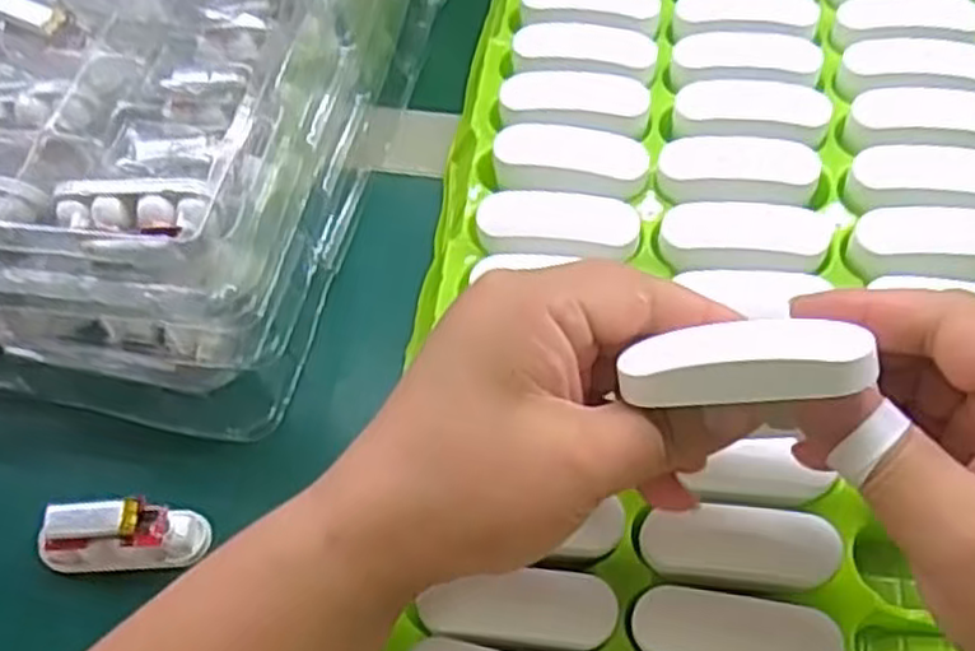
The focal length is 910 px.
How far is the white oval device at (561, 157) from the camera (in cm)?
38.5
